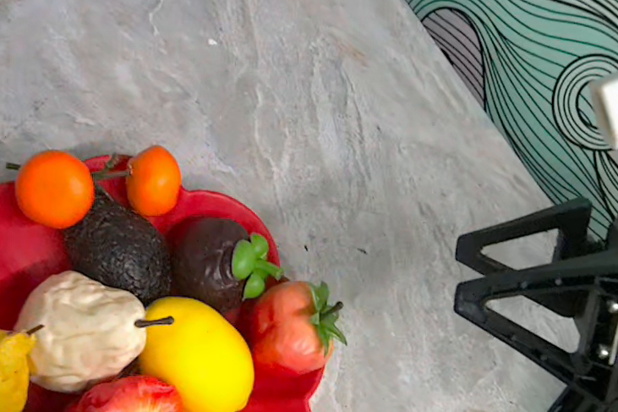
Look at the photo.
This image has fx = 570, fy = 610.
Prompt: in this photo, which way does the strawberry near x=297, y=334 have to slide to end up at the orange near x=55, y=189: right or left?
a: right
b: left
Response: b

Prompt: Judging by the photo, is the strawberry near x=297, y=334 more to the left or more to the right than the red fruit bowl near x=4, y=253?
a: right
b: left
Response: a

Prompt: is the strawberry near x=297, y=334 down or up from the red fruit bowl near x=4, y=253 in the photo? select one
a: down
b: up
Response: a

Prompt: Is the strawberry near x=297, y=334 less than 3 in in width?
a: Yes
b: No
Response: a

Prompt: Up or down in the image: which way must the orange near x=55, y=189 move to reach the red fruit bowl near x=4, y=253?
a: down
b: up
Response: a

